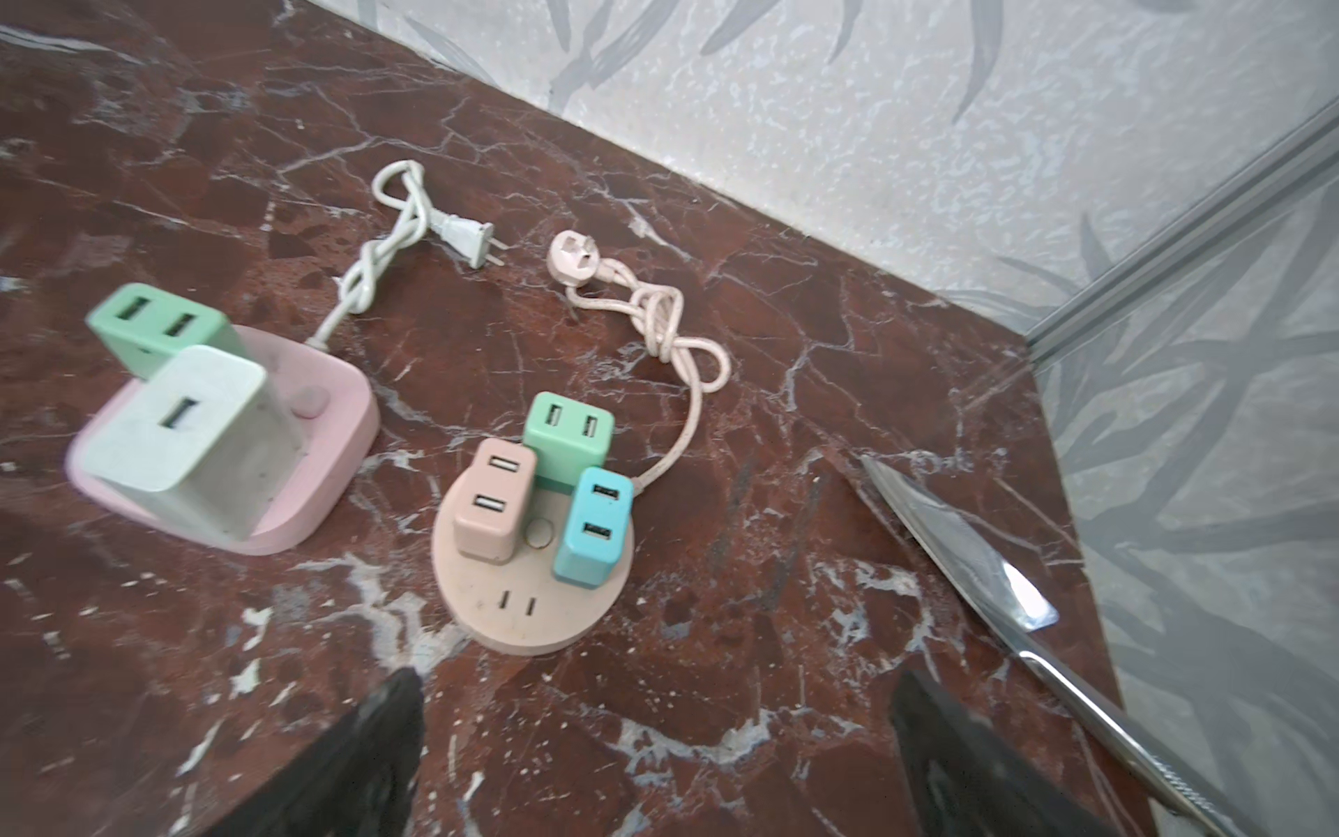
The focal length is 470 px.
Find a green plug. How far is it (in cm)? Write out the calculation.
Pixel: (569, 428)
Edge pixels: (549, 489), (578, 401)
Size in the image = sqrt((578 - 549)^2 + (489 - 401)^2) = 93 px
Actual size: about 4.6 cm
Distance from the camera = focal length * actual size / size in the image = 470 * 4.6 / 93 = 23.2 cm
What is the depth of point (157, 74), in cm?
35.8
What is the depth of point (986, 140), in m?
0.437
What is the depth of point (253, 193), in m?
0.330
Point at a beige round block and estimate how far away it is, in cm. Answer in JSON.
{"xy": [523, 612], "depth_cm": 22.4}
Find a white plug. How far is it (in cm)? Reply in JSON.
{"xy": [202, 446], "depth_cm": 17.0}
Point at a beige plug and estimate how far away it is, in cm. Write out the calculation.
Pixel: (490, 501)
Edge pixels: (459, 491), (526, 509)
Size in the image = sqrt((526 - 459)^2 + (509 - 491)^2) = 69 px
Actual size: about 2.8 cm
Distance from the camera = focal length * actual size / size in the image = 470 * 2.8 / 69 = 19.1 cm
